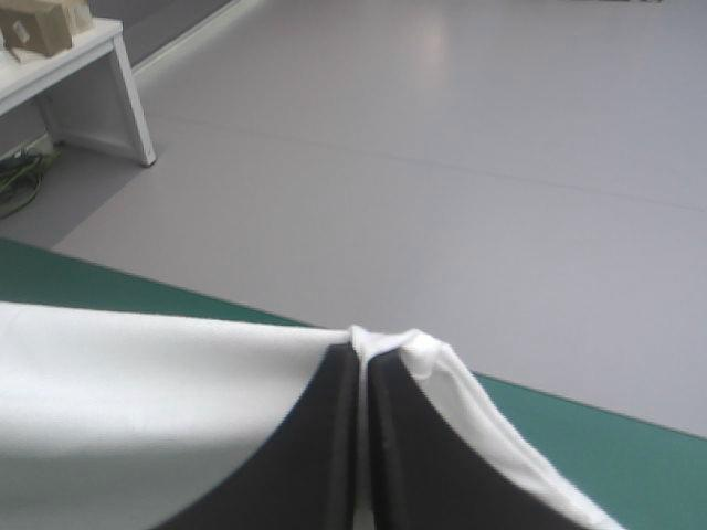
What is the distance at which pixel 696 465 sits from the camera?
55.1 cm

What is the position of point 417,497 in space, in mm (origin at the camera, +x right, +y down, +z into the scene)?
(8, 31, 66)

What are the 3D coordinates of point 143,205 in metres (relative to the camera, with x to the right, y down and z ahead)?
(-0.829, -0.132, 2.170)

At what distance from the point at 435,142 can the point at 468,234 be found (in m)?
0.647

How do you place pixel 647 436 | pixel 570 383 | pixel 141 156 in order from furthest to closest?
pixel 141 156 → pixel 570 383 → pixel 647 436

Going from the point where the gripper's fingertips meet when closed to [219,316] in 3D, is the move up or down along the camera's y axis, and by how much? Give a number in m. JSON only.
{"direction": "down", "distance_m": 0.070}

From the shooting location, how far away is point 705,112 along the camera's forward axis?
2515 millimetres

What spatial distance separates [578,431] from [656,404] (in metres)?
0.965

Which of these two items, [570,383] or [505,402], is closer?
[505,402]

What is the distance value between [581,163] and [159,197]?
1.723 m

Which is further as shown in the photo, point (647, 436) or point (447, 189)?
point (447, 189)

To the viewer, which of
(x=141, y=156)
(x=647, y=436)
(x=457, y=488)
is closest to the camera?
(x=457, y=488)

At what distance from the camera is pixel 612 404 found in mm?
1374

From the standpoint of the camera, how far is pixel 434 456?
76mm

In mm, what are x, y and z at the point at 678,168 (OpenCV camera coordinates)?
(1301, -283, 2196)

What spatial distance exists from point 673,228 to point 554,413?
159.8 centimetres

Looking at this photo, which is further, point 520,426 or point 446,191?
point 446,191

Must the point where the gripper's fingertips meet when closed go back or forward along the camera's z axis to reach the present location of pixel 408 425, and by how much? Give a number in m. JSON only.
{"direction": "back", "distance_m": 0.038}

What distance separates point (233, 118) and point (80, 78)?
68.7 centimetres

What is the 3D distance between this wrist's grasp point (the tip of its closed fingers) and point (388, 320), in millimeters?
1520

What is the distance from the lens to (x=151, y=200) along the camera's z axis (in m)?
2.193

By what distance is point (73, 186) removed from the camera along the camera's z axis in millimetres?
2298

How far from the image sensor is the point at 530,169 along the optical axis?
223.9 centimetres

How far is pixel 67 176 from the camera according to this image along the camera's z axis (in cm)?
235.7

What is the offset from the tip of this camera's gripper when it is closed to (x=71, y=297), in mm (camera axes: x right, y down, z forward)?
(-387, 48, 632)

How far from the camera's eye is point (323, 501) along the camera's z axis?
0.064 meters

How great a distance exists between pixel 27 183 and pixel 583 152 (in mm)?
2341
